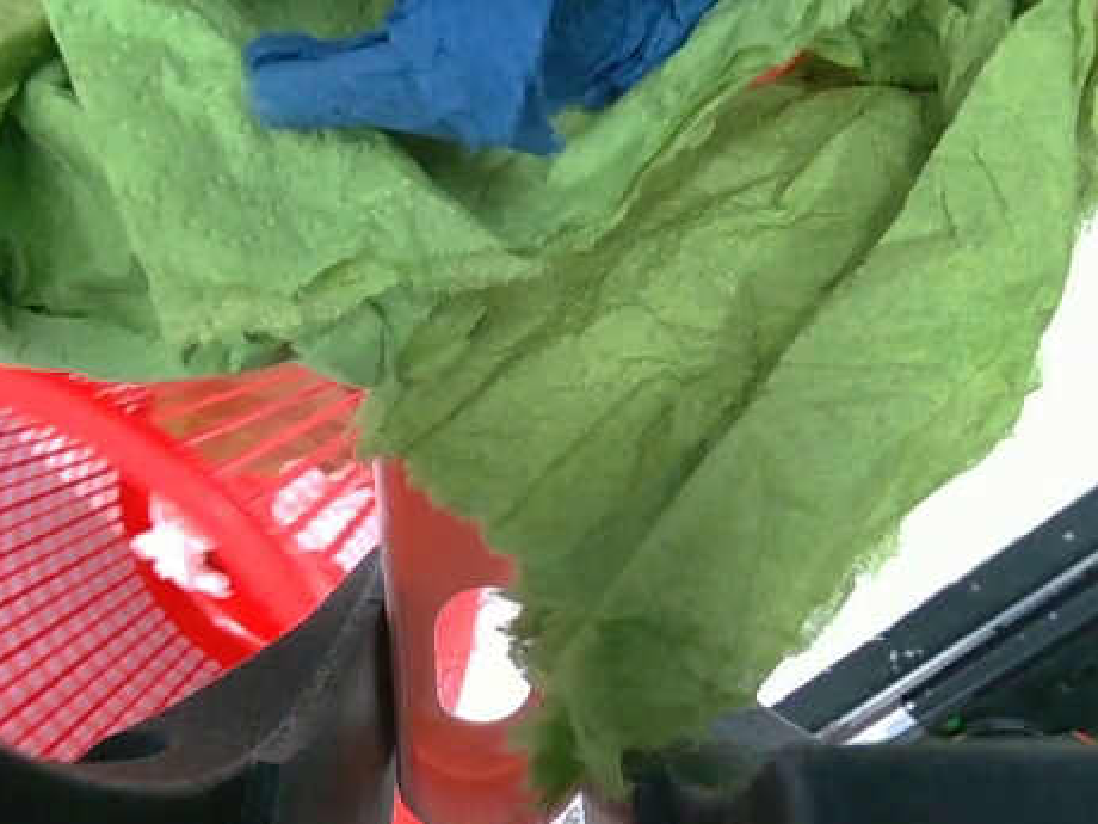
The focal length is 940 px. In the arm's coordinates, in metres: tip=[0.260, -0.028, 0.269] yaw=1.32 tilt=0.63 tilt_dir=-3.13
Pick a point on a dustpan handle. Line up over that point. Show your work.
Dustpan handle: pixel (461, 767)
Going straight down, the gripper lands at: (638, 335)
Offset right in the picture: about 0.003 m
Offset up in the picture: about -0.016 m
Picture right, in the arm's axes = (cos(yaw), sin(yaw)) = (cos(1.32), sin(1.32)) = (0.248, 0.969)
Picture up, in the arm's axes = (-sin(yaw), cos(yaw)) = (-0.969, 0.248)
Move = offset right * picture right + offset up * picture up = 0.003 * (0.248, 0.969) + (-0.016) * (-0.969, 0.248) = (0.016, -0.001) m
Goal = tip + move = (0.260, -0.028) + (0.016, -0.001) = (0.276, -0.029) m
Distance to move = sqrt(0.016^2 + (-0.001)^2) = 0.016 m
Lined up before moving (within 0.02 m)? 0.016 < 0.02, so yes
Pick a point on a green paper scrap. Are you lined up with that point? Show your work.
Green paper scrap: pixel (683, 349)
Going straight down, the gripper lands at: (638, 335)
Offset right in the picture: about 0.030 m
Offset up in the picture: about 0.043 m
Picture right, in the arm's axes = (cos(yaw), sin(yaw)) = (cos(1.32), sin(1.32)) = (0.248, 0.969)
Picture up, in the arm's axes = (-sin(yaw), cos(yaw)) = (-0.969, 0.248)
Move = offset right * picture right + offset up * picture up = 0.030 * (0.248, 0.969) + 0.043 * (-0.969, 0.248) = (-0.034, 0.040) m
Goal = tip + move = (0.260, -0.028) + (-0.034, 0.040) = (0.226, 0.012) m
Distance to move = sqrt((-0.034)^2 + 0.040^2) = 0.052 m
Lined up (within 0.02 m)? 0.052 >= 0.02, so no
